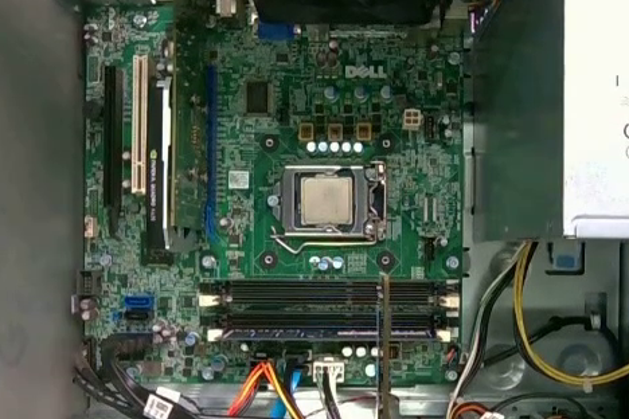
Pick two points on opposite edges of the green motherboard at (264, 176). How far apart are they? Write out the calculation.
Actual size: about 24.3 cm
Edge pixels: (86, 169), (462, 184)
Size in pixels = sqrt((462 - 86)^2 + (184 - 169)^2) = 376 px
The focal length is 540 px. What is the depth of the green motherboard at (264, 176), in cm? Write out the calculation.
Distance = focal length * actual size / size in pixels = 540 * 24.3 / 376 = 34.9 cm
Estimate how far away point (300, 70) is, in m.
0.344
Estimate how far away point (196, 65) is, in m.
0.309
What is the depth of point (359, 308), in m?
0.340
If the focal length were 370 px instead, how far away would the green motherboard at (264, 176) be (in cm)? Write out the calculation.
Distance = focal length * actual size / size in pixels = 370 * 24.3 / 376 = 23.9 cm
